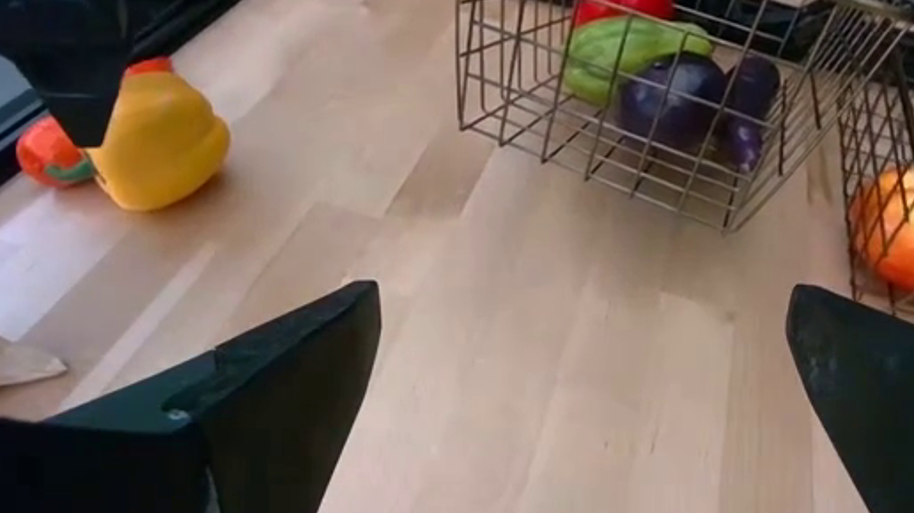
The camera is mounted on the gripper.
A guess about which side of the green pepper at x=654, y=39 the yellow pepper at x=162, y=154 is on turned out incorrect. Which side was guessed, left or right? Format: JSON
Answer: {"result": "right"}
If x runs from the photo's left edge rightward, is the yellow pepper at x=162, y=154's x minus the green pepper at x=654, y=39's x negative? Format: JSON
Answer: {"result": "yes"}
